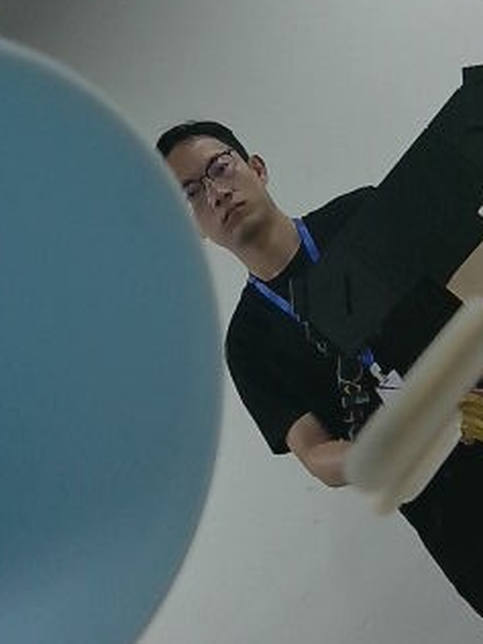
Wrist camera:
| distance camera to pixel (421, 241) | 1.20 m |
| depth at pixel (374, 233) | 1.22 m |
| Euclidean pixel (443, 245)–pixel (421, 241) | 0.03 m |
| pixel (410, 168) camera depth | 1.19 m |
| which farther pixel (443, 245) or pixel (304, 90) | pixel (304, 90) |
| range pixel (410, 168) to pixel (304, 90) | 1.43 m |
